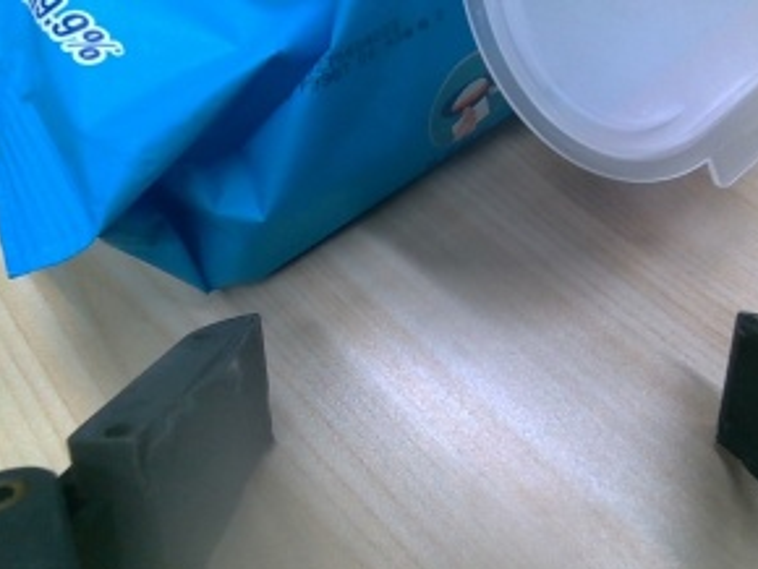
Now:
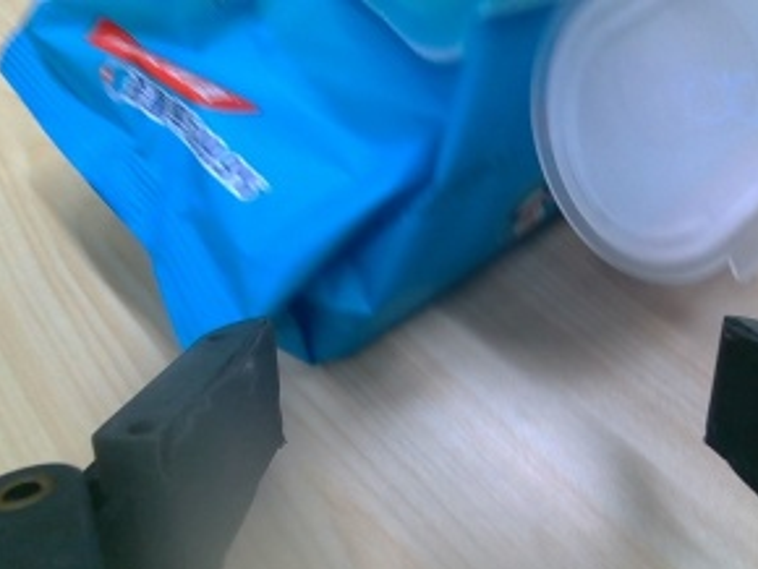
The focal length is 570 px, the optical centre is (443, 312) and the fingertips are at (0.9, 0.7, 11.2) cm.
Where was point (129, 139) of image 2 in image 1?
out of view
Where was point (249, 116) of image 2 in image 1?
out of view
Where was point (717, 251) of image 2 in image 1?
[696, 150]
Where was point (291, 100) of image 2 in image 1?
out of view
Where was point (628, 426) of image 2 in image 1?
[585, 364]
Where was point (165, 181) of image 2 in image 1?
[5, 53]
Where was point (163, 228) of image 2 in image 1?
[2, 113]
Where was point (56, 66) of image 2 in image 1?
out of view
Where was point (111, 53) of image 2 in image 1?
out of view
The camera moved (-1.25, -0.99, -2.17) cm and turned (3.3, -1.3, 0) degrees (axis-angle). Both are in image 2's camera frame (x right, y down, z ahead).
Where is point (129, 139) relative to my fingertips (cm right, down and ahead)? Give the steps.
Same point in image 1: out of view, so can't triangulate
Depth ≈ 12.7 cm
Right of the camera = (x - centre x) * depth / focal length = (129 - 443) * 12.7 / 570 = -7.0 cm
Down from the camera = (y - centre y) * depth / focal length = (139 - 312) * 12.7 / 570 = -3.9 cm
From the fingertips = (right, down, depth) - fingertips = (-7.0, -3.9, 12.7) - (0.9, 0.7, 11.2) = (-7.9, -4.6, 1.5) cm
Between the fingers? no
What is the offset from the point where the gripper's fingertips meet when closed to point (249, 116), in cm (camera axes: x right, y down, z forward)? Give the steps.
Same point in image 1: out of view, so can't triangulate
Depth ≈ 11.9 cm
Right of the camera = (x - centre x) * depth / focal length = (249 - 443) * 11.9 / 570 = -4.1 cm
Down from the camera = (y - centre y) * depth / focal length = (116 - 312) * 11.9 / 570 = -4.1 cm
From the fingertips = (right, down, depth) - fingertips = (-4.1, -4.1, 11.9) - (0.9, 0.7, 11.2) = (-5.0, -4.8, 0.7) cm
Between the fingers? no
